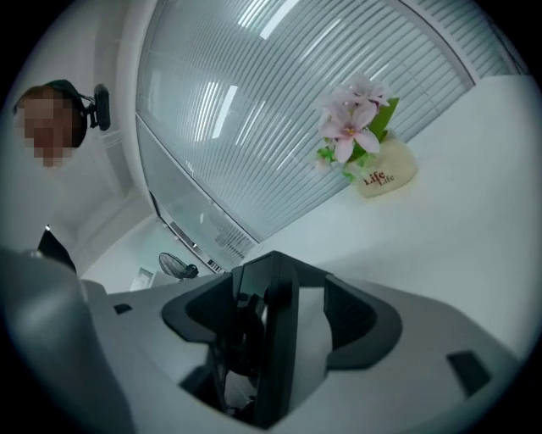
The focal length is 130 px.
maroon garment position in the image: no maroon garment in this image
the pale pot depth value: 15.4 cm
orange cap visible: no
